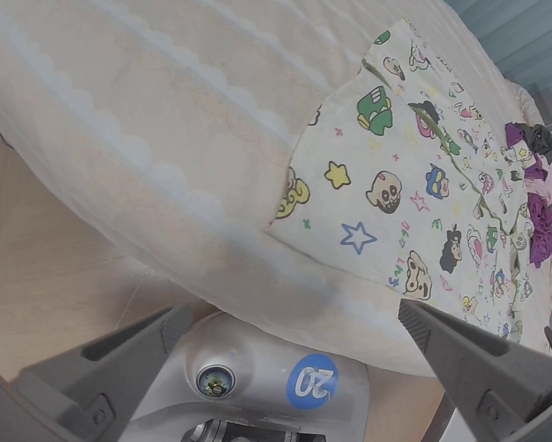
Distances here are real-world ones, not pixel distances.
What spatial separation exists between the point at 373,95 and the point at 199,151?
0.511ft

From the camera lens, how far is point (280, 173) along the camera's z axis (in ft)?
0.495

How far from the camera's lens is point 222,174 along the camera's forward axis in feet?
0.454

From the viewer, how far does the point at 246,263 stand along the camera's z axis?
0.146 m

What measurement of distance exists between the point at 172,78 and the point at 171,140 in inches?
1.96

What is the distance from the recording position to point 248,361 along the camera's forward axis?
0.287 m

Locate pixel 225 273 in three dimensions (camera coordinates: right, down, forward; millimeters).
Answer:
(-34, 35, 147)

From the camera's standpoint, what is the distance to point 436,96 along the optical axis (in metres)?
0.250

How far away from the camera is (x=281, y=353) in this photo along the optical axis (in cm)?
31.0

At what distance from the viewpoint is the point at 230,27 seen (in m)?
0.153

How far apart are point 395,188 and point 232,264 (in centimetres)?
15.5

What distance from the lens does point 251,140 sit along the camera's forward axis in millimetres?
146

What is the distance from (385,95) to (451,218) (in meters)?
0.163

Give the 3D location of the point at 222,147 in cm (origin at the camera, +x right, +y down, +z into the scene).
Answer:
(-3.6, -4.8, 14.0)

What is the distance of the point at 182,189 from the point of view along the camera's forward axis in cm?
13.2

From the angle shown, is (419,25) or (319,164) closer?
(319,164)

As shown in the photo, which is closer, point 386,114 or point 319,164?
point 319,164

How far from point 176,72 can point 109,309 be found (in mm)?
538

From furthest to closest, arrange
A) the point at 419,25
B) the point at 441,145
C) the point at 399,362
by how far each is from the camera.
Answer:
the point at 419,25
the point at 441,145
the point at 399,362

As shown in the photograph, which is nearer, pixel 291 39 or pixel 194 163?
pixel 194 163

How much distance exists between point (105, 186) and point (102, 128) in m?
0.038

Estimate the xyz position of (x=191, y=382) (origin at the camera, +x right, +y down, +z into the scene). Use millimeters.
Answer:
(-112, 213, 251)

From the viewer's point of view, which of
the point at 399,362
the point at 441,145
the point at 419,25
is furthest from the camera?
the point at 419,25
